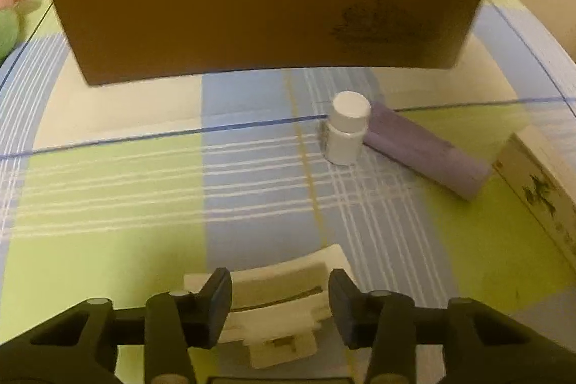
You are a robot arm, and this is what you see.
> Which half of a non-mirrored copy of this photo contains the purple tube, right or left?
Right
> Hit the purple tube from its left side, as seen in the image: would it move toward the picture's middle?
No
